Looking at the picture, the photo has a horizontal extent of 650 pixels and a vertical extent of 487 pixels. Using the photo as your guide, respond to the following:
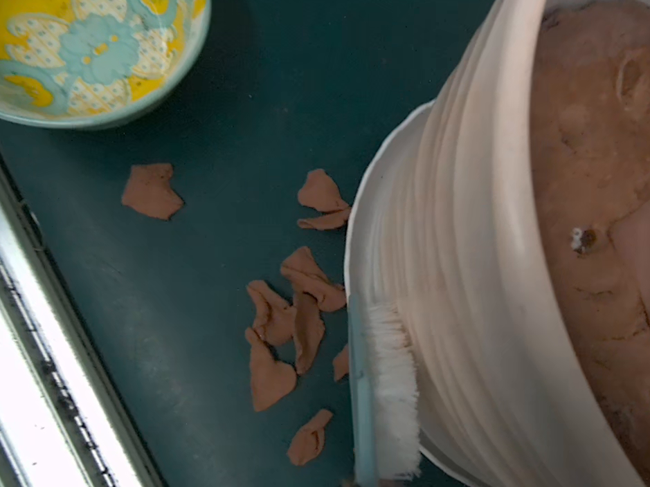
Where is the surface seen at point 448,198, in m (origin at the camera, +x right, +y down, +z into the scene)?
(0.032, -0.011, 0.117)

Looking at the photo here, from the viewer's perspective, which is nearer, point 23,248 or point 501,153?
point 501,153

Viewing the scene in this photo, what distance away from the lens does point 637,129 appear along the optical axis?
0.535ft

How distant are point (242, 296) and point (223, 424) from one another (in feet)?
0.20

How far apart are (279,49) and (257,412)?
0.656 ft

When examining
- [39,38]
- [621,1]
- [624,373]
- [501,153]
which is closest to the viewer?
[501,153]

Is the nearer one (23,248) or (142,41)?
(23,248)

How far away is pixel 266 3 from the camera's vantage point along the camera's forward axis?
0.30m

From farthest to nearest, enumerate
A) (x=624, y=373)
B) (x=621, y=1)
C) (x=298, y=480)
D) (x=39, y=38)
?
(x=39, y=38), (x=298, y=480), (x=621, y=1), (x=624, y=373)

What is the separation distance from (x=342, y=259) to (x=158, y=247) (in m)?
0.10

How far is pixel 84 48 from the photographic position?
0.27 metres

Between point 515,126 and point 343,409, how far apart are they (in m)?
0.19

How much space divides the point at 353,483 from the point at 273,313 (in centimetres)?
16.9

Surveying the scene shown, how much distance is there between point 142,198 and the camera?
26.1cm

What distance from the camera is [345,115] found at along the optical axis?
289 millimetres

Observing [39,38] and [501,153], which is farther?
[39,38]

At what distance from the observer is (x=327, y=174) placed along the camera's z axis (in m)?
0.28

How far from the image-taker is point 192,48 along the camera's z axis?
22.3cm

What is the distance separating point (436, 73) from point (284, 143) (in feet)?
0.36

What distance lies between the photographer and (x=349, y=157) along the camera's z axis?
0.28 metres

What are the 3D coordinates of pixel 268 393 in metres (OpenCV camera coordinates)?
(-0.028, 0.074, 0.246)

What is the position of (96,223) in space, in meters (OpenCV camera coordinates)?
(-0.120, -0.010, 0.258)

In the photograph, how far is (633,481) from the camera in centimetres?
8.2
